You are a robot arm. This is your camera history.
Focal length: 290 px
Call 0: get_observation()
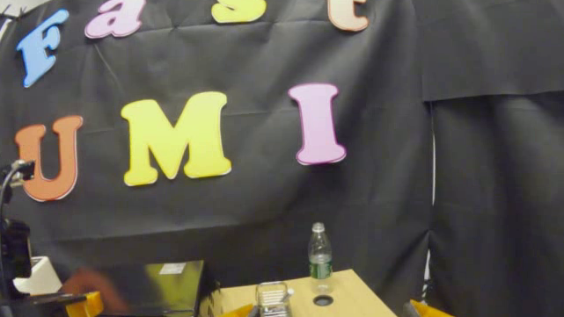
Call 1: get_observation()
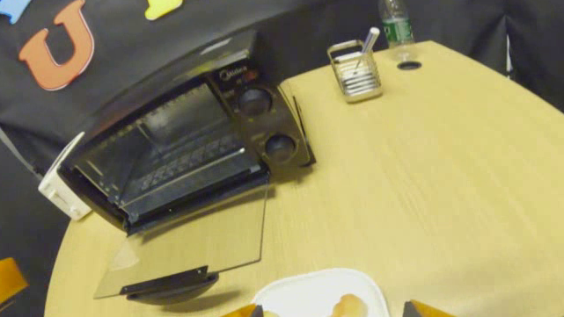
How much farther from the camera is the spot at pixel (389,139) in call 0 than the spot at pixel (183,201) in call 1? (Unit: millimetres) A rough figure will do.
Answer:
607mm.
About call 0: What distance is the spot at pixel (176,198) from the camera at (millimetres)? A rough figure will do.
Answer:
883mm.
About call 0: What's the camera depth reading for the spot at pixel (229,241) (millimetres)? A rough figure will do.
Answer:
896mm.
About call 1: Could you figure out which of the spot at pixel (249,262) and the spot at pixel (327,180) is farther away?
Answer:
The spot at pixel (327,180).
